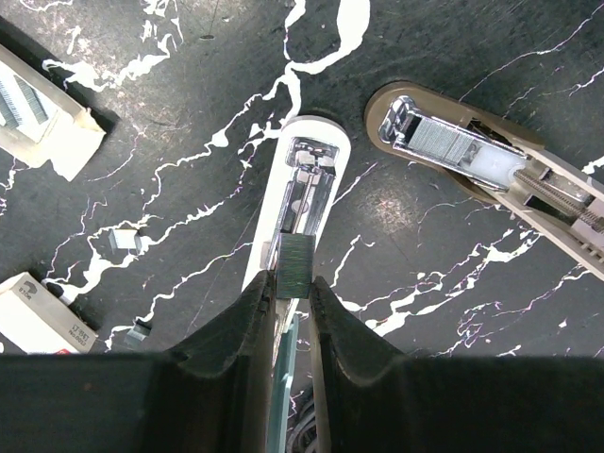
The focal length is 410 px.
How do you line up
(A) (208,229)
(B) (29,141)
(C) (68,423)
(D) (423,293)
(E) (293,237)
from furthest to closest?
(D) (423,293) → (A) (208,229) → (B) (29,141) → (E) (293,237) → (C) (68,423)

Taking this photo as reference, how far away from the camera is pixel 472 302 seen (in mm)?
227

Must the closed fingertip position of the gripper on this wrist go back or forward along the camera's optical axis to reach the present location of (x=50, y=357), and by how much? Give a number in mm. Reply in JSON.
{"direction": "back", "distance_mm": 116}

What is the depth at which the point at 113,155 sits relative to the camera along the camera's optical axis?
175 mm

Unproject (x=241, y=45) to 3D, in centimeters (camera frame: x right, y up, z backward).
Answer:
(-2.3, 6.7, -15.1)

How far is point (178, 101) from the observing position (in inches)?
6.39

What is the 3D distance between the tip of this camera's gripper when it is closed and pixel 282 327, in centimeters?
4.3

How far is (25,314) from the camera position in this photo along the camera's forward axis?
20.1cm

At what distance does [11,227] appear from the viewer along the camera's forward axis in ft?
0.64

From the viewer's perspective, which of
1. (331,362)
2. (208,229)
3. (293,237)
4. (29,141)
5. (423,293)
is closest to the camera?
(331,362)

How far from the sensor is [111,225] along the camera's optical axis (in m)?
0.20

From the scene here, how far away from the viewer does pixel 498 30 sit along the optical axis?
0.15 m

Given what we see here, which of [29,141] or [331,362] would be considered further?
[29,141]

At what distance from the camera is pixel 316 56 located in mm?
153

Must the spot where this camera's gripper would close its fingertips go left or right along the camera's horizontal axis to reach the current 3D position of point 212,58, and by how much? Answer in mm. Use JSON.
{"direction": "left", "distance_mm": 30}

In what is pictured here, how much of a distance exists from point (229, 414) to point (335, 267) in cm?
16.3

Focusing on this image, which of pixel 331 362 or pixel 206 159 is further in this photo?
pixel 206 159

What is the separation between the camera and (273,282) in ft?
0.44

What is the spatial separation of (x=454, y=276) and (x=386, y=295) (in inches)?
1.46

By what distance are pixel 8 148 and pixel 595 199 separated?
0.709 ft

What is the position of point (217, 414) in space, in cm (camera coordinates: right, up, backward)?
(-1.0, -2.3, -4.9)

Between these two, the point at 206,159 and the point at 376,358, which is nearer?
the point at 376,358

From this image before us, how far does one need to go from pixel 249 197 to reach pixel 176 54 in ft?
0.22

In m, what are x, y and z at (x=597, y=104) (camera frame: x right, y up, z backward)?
(0.120, 0.049, -0.165)

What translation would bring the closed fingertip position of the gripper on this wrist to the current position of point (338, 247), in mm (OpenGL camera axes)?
(22, 8, -55)

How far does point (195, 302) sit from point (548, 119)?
0.19 meters
